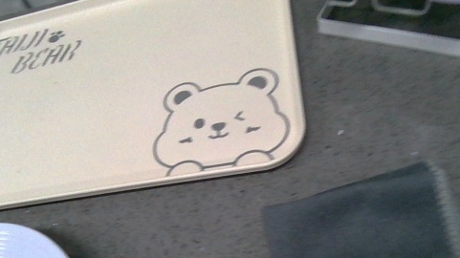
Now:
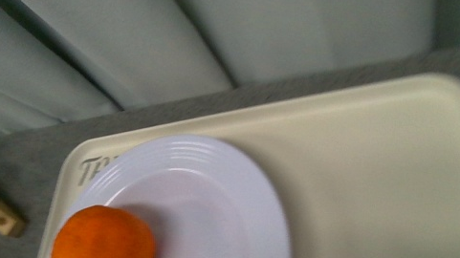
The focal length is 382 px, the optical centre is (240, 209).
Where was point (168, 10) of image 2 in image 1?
out of view
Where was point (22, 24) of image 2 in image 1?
out of view
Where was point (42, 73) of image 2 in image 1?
out of view
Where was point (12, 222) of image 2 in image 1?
out of view
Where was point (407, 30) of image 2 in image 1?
out of view
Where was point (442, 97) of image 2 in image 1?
out of view
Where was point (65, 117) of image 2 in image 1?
out of view
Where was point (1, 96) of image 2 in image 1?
out of view
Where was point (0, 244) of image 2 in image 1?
out of view
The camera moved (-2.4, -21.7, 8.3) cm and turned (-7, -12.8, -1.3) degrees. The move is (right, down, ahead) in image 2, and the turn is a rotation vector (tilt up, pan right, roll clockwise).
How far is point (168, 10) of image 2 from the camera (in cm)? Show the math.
Match in image 1: out of view, so can't triangulate
Depth by eye ~ 27.5 cm
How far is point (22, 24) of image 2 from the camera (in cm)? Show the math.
Match in image 1: out of view, so can't triangulate
Depth by eye ~ 32.9 cm
